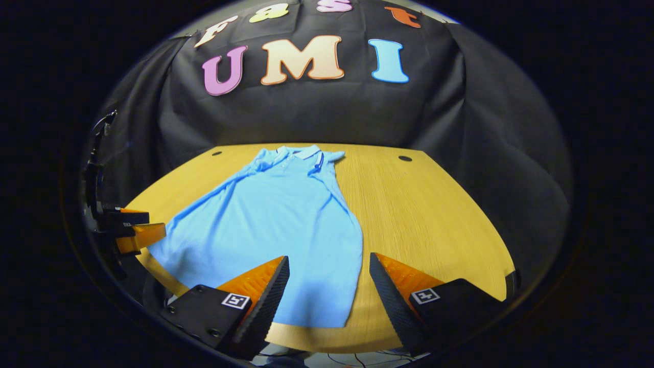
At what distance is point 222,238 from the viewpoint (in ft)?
0.78

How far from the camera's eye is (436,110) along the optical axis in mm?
582

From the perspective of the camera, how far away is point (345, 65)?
493 millimetres

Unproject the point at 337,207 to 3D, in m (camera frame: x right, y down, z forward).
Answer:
(0.021, 0.044, 0.324)

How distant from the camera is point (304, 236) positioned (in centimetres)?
25.8

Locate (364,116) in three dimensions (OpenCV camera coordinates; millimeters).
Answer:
(157, -349, 629)

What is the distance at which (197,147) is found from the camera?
26.38 inches

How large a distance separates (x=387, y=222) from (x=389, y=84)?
0.64 metres

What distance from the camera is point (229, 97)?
0.54m

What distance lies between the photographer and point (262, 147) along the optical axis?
672 millimetres

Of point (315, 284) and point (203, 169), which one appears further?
point (203, 169)

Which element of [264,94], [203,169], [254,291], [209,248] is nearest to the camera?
[254,291]

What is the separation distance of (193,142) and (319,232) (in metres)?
0.90

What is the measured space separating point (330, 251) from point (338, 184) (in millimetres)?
209

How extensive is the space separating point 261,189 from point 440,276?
417mm

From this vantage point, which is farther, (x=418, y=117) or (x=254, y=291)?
(x=418, y=117)

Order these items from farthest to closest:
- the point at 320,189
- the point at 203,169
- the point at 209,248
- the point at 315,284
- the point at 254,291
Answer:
the point at 203,169
the point at 320,189
the point at 209,248
the point at 315,284
the point at 254,291

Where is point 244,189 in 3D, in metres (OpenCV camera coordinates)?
(-0.206, 0.004, 0.371)

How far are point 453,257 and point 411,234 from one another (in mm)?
98

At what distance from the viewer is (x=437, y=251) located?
20.8 centimetres

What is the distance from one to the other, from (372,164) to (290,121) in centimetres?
41.9

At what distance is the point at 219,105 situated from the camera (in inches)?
21.54

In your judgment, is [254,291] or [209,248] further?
[209,248]
